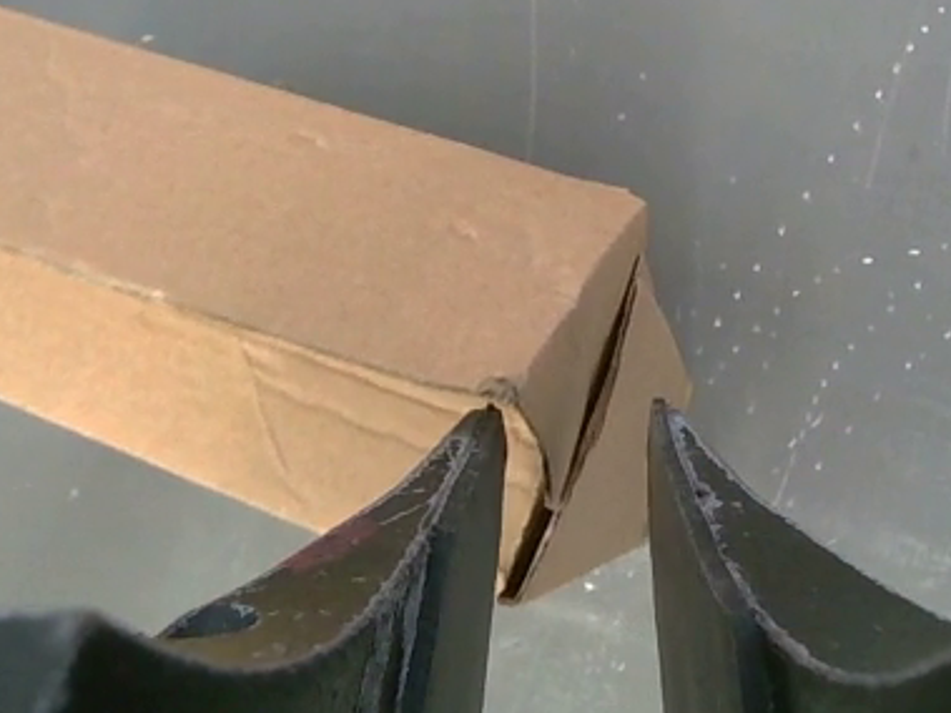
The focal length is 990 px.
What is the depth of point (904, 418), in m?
0.332
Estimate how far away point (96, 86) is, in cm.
20.4
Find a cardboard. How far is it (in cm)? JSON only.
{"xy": [244, 284], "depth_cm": 17.0}
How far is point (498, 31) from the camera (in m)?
0.373
